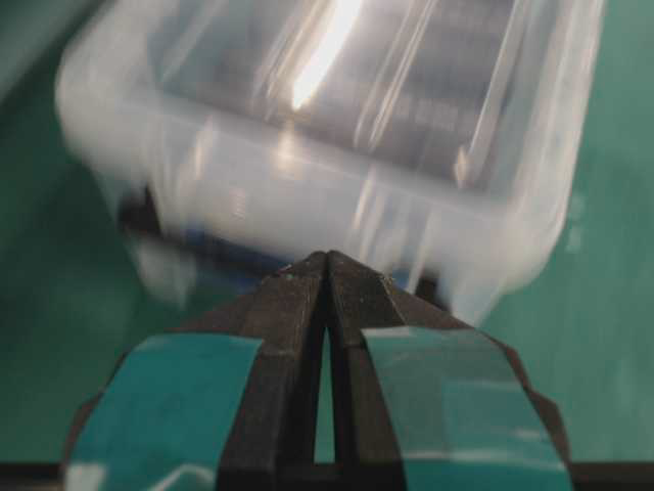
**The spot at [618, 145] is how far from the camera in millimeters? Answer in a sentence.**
Looking through the camera, the spot at [618, 145] is about 454 millimetres away.

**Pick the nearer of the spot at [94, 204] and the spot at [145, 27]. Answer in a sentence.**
Of the spot at [94, 204] and the spot at [145, 27], the lower depth value goes to the spot at [145, 27].

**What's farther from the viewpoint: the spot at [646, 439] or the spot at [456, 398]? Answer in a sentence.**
Comparing the spot at [646, 439] with the spot at [456, 398], the object at greater depth is the spot at [646, 439].

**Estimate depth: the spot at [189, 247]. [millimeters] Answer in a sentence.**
The picture puts the spot at [189, 247] at a depth of 279 millimetres.

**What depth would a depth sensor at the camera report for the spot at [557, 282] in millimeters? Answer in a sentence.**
The camera sees the spot at [557, 282] at a depth of 396 millimetres.

